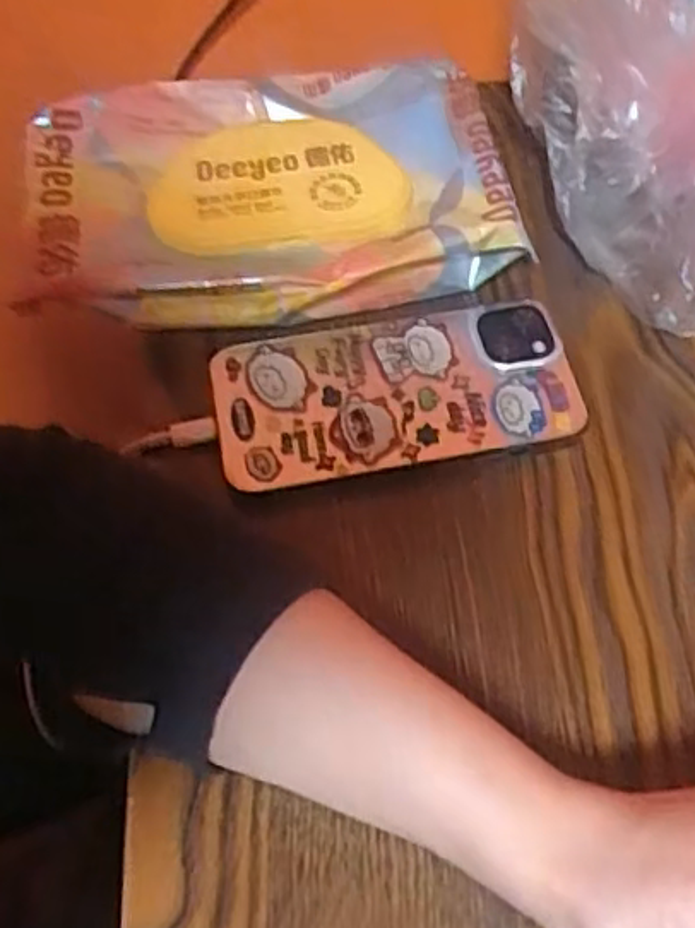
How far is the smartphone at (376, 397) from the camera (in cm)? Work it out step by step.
Opposite edges: (216, 426), (569, 361)
Real size across the line of sight: about 15.0 cm
Size in the image = sqrt((569 - 216)^2 + (426 - 361)^2) = 359 px
Focal length: about 950 px
Depth = focal length * real size / size in the image = 950 * 15.0 / 359 = 39.7 cm
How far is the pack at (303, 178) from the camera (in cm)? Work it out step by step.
Opposite edges: (26, 219), (508, 178)
Real size across the line of sight: about 21.8 cm
Size in the image = sqrt((508 - 26)^2 + (219 - 178)^2) = 484 px
Depth = focal length * real size / size in the image = 950 * 21.8 / 484 = 42.8 cm
